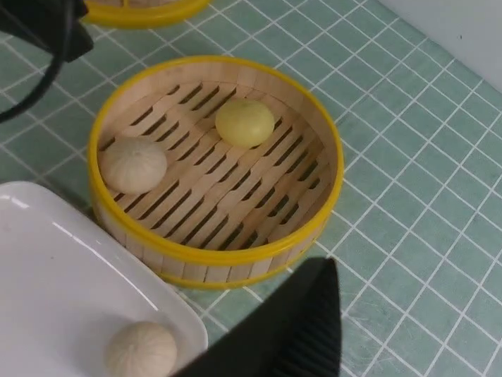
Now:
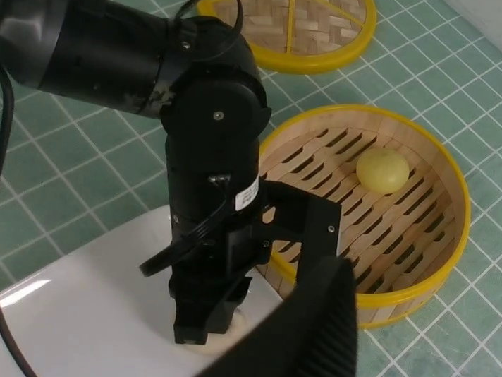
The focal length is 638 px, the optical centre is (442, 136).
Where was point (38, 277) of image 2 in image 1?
out of view
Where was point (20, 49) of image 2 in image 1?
moved
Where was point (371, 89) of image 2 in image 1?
[225, 39]
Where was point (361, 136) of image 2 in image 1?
[218, 89]
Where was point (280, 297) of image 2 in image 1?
[145, 267]
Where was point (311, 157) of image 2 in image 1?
[164, 117]
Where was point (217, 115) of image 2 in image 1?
moved
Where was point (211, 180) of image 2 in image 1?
moved
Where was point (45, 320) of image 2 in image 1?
out of view
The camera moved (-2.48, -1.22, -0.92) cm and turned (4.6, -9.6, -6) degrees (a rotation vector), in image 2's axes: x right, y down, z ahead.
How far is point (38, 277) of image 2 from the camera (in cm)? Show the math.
Match in image 1: out of view, so can't triangulate
Estimated depth ≈ 53.2 cm
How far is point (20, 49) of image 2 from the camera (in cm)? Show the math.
Match in image 1: it moved, so can't triangulate
Estimated depth ≈ 32.5 cm
